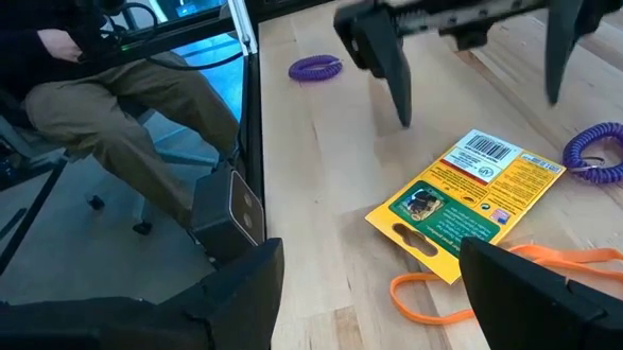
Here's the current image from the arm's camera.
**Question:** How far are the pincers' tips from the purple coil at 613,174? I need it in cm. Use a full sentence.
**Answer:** The purple coil at 613,174 lies roughly 19.3 cm from the fingertips.

